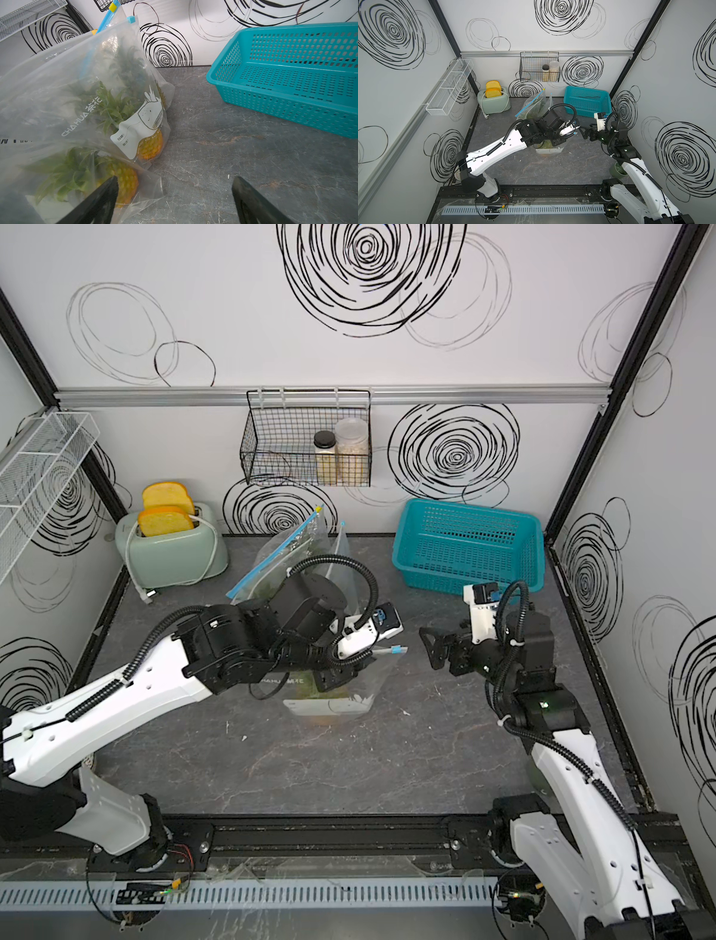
1. Tell the distance of the fingers tips to the yellow pineapple @ <124, 180>. Give it in inches.
8.9 in
